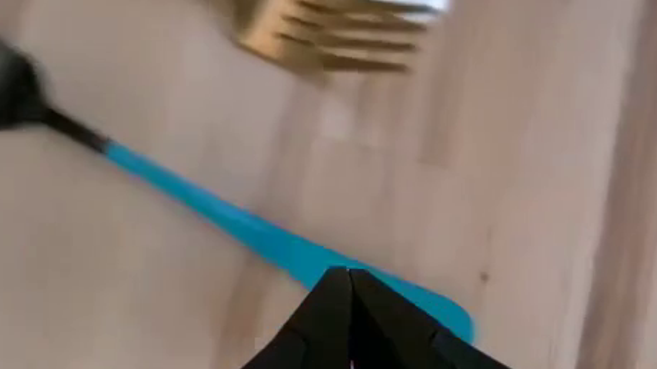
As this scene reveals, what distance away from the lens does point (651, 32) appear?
0.15 meters

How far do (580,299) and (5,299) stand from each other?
0.16m

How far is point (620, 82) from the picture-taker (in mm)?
146

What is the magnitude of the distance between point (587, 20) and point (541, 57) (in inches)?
0.78

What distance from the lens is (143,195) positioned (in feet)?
0.43

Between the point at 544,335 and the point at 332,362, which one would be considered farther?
the point at 544,335

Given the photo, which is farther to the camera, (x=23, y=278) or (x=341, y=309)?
(x=23, y=278)

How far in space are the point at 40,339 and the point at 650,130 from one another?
18.7cm

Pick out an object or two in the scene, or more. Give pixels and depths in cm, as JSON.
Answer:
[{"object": "teal-handled fork", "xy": [228, 220], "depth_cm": 13.0}, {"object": "gold fork", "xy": [315, 20], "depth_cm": 14.0}]

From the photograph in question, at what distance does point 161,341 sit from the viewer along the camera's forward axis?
4.88 inches

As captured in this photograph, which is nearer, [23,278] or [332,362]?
[332,362]

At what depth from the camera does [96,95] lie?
13.4cm

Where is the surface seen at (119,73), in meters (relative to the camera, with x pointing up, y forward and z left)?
(0.033, 0.136, 0.062)

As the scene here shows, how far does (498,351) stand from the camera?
0.425 feet

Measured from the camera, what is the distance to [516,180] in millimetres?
138

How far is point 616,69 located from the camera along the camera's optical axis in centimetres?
14.6

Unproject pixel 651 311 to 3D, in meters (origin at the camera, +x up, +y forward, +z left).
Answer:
(-0.036, 0.134, -0.093)

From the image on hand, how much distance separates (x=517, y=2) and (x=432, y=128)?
0.05 meters
